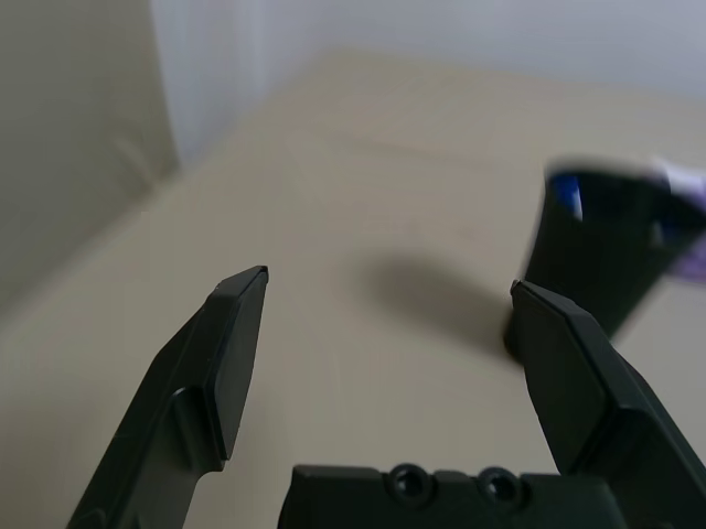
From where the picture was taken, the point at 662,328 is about 32.2 cm away.
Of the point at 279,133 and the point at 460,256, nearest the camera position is the point at 460,256.
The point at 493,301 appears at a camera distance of 32.8 cm.
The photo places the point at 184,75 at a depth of 106.2 cm.
